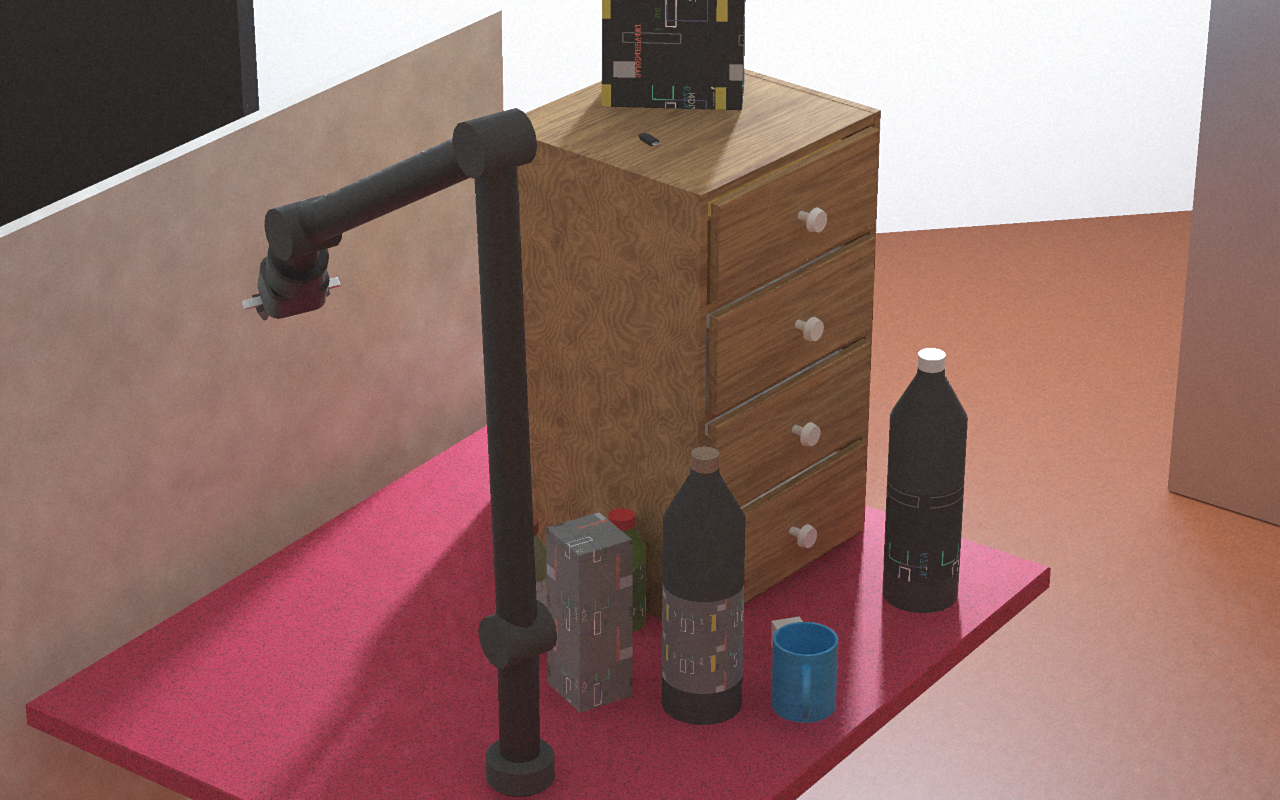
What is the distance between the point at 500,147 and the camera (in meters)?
3.00

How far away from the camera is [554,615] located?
345.2 centimetres

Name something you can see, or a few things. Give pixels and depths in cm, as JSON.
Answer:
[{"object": "box", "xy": [590, 611], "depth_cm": 340.4}]

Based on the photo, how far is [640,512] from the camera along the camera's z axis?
3591 mm

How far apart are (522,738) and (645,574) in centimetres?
36.2

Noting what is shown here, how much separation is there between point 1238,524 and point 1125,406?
0.46 metres

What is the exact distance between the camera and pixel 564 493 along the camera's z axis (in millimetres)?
3665

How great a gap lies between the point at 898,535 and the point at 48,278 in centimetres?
99.7

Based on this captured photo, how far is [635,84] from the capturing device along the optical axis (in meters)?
3.56

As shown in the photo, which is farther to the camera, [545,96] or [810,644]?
[545,96]

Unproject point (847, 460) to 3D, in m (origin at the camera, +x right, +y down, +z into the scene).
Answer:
(0.244, 0.071, 3.718)

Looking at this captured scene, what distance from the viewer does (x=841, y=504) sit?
3.74 meters

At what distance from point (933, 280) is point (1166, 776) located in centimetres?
175.0

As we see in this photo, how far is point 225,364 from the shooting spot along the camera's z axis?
3683mm

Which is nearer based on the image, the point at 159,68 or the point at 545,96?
the point at 159,68

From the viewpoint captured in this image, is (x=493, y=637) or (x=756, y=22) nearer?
(x=493, y=637)

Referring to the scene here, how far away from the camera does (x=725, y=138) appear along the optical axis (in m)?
3.50

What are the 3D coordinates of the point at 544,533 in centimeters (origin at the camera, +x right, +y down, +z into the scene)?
(-11.2, 15.7, 371.4)
